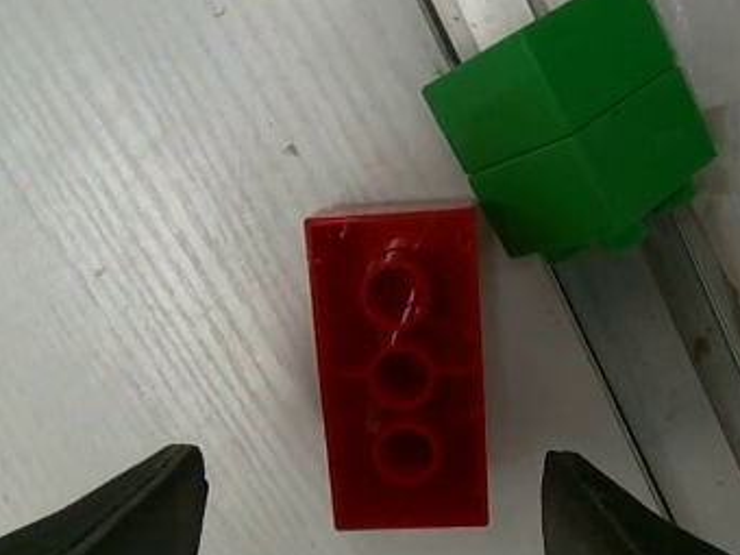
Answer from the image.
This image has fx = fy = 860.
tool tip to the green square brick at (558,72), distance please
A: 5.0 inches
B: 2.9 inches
B
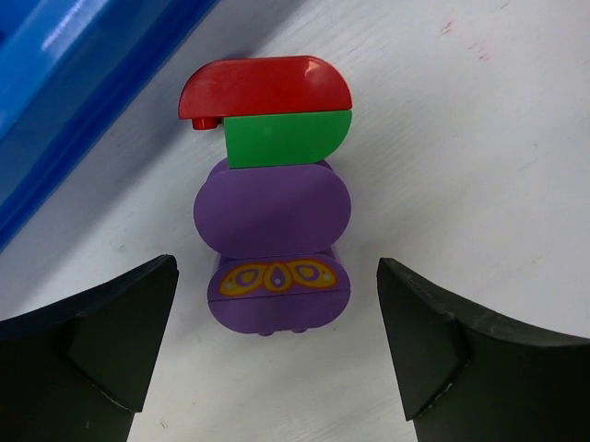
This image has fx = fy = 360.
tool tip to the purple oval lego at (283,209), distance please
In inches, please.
0.9 inches
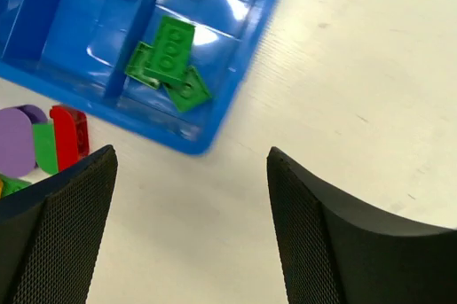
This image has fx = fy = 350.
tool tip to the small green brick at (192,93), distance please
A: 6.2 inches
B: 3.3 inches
A
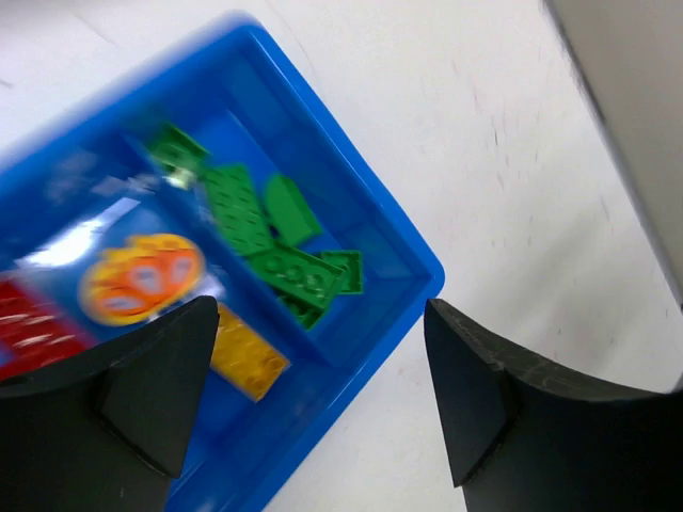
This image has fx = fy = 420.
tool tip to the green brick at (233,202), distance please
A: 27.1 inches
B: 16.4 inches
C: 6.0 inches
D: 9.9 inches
C
